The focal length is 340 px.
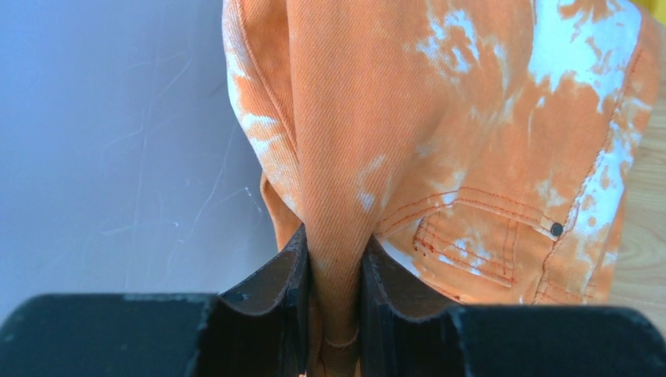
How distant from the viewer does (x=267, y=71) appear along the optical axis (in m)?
0.127

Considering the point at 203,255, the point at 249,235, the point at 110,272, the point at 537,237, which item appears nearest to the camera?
the point at 110,272

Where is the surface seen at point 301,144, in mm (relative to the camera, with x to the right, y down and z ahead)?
(-12, -15, 111)

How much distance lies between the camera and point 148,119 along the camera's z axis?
0.589 feet

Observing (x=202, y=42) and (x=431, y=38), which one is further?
(x=202, y=42)

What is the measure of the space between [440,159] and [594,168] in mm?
114

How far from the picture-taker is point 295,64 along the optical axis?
4.39 inches

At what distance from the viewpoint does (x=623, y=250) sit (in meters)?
0.275

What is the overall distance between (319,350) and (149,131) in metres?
0.145

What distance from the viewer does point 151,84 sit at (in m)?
0.176

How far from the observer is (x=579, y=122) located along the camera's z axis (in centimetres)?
20.3

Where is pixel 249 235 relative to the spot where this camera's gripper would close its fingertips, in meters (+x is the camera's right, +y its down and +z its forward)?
(-0.071, 0.018, 0.125)

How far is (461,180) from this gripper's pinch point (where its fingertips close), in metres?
0.079

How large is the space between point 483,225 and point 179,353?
0.187 m

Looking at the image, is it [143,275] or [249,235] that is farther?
[249,235]

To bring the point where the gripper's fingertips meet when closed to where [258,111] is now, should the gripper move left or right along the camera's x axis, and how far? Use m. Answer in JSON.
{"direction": "left", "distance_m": 0.028}

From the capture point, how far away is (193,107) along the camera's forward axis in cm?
20.2

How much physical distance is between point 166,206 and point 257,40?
0.403 feet

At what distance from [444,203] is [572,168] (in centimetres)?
9.1

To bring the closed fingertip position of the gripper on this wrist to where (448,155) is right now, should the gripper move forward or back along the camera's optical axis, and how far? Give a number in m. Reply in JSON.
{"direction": "forward", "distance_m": 0.022}

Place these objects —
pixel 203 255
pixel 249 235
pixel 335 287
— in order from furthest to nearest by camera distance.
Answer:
pixel 249 235, pixel 203 255, pixel 335 287

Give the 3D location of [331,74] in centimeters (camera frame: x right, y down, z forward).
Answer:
(-0.2, -4.0, 11.4)

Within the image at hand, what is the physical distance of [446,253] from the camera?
7.25 inches

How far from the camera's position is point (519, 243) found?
0.198m

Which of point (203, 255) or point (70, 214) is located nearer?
point (70, 214)

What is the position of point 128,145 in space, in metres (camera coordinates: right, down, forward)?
(-0.108, -0.024, 0.173)

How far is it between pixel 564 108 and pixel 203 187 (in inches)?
9.09
